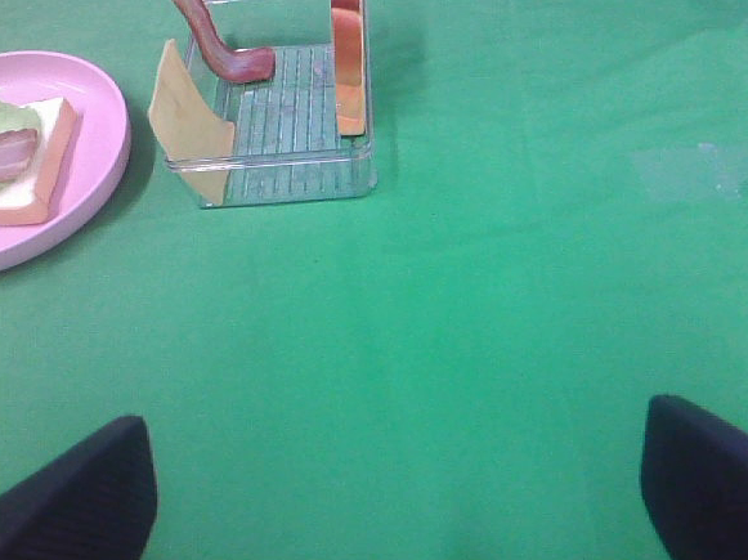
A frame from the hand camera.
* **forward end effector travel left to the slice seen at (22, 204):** 31.4 cm
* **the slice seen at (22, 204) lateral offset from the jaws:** left: 22.9 cm
